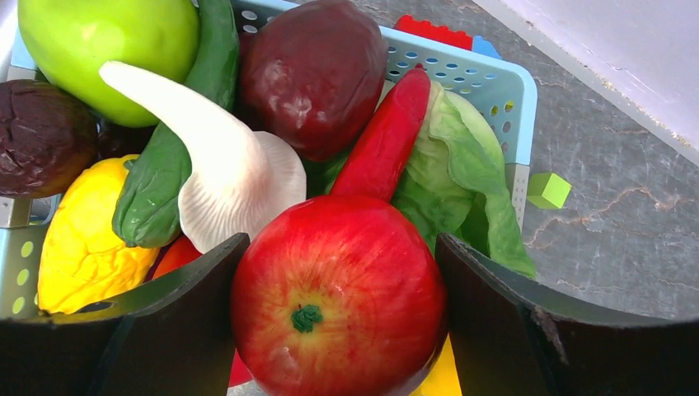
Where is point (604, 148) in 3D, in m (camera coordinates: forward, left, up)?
(0.359, -0.261, 0.051)

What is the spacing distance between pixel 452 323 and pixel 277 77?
0.124 metres

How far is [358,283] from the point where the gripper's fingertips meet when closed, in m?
0.053

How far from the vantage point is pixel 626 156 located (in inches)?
14.39

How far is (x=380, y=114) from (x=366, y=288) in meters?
0.112

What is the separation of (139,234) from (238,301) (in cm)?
5.8

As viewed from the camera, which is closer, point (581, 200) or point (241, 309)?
point (241, 309)

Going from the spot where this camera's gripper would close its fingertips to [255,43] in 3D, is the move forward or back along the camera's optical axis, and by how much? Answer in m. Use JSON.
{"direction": "forward", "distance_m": 0.018}

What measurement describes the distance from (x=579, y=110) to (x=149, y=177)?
38.2 centimetres

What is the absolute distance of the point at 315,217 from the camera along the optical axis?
0.357 feet

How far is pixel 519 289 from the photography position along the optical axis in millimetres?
86

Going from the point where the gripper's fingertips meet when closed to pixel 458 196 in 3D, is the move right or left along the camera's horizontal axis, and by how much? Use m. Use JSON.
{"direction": "right", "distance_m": 0.053}

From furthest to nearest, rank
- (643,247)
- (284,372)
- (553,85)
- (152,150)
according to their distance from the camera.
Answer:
(643,247) > (553,85) > (152,150) > (284,372)

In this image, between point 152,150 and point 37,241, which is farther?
point 37,241

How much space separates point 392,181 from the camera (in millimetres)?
172

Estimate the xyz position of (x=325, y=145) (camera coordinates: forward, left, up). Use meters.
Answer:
(0.172, 0.011, 0.026)

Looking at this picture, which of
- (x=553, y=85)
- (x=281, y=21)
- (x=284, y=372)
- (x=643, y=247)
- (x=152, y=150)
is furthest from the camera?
(x=643, y=247)

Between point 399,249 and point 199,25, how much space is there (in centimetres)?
14.8

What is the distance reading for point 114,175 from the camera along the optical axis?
0.154m

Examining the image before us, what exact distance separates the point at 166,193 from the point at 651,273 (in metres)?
0.465

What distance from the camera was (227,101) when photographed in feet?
0.521

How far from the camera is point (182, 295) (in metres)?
0.086

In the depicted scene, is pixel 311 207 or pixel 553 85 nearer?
pixel 311 207

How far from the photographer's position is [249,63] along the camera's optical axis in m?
0.164

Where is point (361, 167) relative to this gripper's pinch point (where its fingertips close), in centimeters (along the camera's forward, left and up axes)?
(1.7, -0.8, 3.2)

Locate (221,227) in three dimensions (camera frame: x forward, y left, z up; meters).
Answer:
(0.139, 0.049, -0.011)

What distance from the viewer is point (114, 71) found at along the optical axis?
0.463ft
